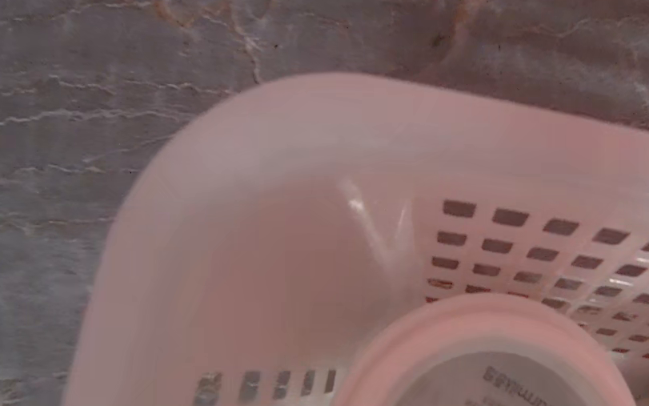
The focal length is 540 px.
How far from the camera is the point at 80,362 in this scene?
0.306 ft

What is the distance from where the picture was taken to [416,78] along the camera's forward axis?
207 mm

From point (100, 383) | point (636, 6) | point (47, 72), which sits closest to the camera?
point (100, 383)

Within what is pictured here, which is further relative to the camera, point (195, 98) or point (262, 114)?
point (195, 98)

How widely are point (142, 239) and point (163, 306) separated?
0.033 ft

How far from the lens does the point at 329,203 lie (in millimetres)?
101

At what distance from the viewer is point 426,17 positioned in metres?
0.212

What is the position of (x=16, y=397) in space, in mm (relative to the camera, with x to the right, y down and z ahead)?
(-96, 62, 205)

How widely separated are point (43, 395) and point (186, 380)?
0.129 metres

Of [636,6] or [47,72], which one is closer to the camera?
[636,6]

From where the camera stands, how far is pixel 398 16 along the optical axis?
8.40 inches

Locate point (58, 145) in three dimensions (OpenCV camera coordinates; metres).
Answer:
(-0.084, -0.015, 0.222)

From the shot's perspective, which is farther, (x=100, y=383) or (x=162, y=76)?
(x=162, y=76)

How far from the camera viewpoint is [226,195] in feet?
0.316

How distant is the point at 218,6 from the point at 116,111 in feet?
0.162

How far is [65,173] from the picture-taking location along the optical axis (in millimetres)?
219

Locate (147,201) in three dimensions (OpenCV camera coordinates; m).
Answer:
(-0.026, 0.001, 0.097)

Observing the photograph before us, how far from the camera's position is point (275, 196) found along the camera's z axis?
0.320 feet

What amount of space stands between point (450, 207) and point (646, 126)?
5.38 inches

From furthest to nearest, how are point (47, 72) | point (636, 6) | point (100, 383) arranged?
1. point (47, 72)
2. point (636, 6)
3. point (100, 383)

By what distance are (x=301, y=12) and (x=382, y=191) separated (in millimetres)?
136

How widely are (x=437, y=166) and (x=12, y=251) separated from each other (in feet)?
0.568

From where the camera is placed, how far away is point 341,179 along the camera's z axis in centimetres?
9.7
